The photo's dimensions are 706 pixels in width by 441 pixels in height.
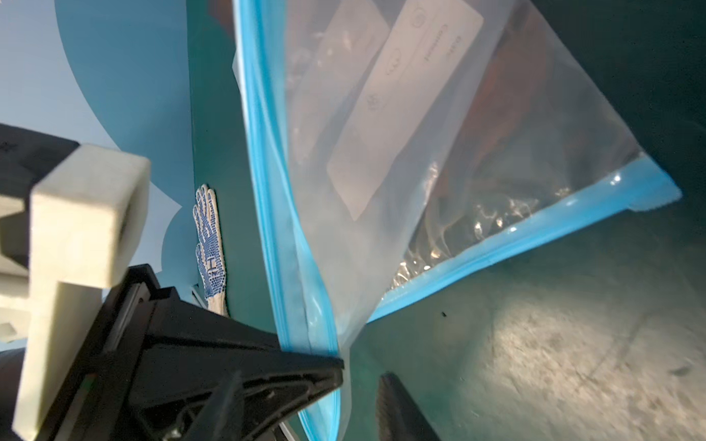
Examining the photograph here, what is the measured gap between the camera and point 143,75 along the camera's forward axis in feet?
1.924

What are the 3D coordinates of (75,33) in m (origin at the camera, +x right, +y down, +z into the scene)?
(-0.482, -0.303, 0.514)

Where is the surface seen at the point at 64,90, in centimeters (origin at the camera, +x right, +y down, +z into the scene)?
(-50.5, -21.2, 52.1)

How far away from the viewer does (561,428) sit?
0.164m

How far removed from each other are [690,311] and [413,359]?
0.427ft

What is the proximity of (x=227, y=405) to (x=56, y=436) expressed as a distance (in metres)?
0.070

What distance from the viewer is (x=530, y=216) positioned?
16.3cm

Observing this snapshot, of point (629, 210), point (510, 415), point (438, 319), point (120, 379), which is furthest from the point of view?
point (438, 319)

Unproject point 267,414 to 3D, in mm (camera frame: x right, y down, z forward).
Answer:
(-35, 73, 138)

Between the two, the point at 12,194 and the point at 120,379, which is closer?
the point at 12,194

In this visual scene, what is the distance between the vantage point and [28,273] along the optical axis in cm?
8.8

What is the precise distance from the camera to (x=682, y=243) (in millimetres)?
129

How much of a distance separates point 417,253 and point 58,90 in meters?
0.668

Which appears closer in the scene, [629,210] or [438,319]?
[629,210]

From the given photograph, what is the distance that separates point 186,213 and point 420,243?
2.013 ft

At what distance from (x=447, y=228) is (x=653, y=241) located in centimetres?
7.9

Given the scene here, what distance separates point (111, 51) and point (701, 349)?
76.3cm

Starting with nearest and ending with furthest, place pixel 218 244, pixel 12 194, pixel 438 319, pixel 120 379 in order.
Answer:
pixel 12 194, pixel 120 379, pixel 438 319, pixel 218 244

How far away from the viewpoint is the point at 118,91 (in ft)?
1.865

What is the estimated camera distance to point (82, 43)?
52.3 cm

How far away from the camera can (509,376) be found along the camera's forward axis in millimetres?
179

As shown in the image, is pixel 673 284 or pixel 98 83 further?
pixel 98 83

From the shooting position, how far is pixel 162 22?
1.928 feet
